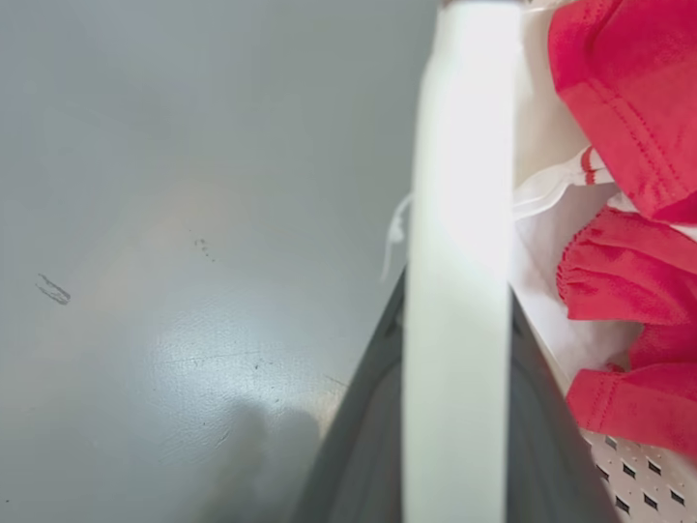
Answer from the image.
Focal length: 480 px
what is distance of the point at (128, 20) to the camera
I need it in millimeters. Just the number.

318

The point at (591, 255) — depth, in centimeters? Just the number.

15.3

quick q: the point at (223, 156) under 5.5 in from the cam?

no

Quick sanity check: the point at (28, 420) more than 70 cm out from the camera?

no

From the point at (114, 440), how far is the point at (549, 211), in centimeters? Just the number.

36.1

